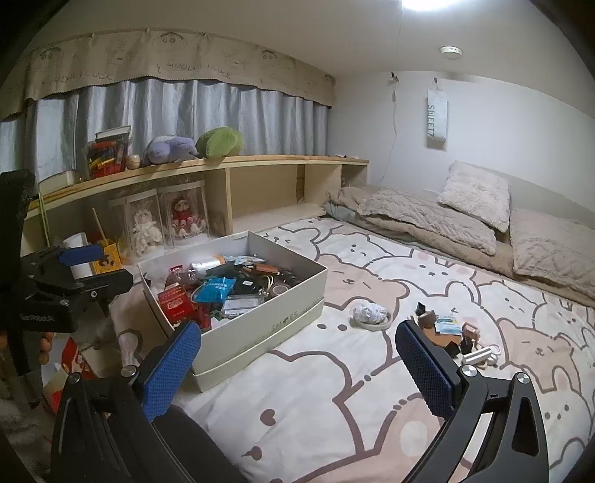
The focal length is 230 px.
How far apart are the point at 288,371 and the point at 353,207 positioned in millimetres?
887

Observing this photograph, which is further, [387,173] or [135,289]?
[387,173]

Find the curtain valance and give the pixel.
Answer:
(179, 59)

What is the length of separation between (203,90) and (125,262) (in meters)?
0.779

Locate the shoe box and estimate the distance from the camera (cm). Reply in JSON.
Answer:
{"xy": [282, 318], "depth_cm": 38.7}

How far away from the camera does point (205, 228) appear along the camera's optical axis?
2.550 ft

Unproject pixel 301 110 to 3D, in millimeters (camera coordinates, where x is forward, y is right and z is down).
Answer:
(1205, 6, -888)

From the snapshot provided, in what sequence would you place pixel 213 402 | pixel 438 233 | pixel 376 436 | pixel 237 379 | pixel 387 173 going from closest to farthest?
1. pixel 376 436
2. pixel 213 402
3. pixel 237 379
4. pixel 438 233
5. pixel 387 173

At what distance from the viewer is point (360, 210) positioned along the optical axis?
3.400 ft

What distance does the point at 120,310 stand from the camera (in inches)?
16.79

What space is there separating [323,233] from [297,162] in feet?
1.054

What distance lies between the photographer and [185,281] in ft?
1.364

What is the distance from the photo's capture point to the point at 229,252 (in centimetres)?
57.2

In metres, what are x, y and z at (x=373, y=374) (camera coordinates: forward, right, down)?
(0.344, 0.127, 0.204)

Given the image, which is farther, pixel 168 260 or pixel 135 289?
pixel 135 289

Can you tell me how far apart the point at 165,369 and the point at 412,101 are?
60.88 inches

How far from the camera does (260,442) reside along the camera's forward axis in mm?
226

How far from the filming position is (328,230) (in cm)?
97.3

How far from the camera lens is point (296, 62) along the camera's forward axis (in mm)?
1016
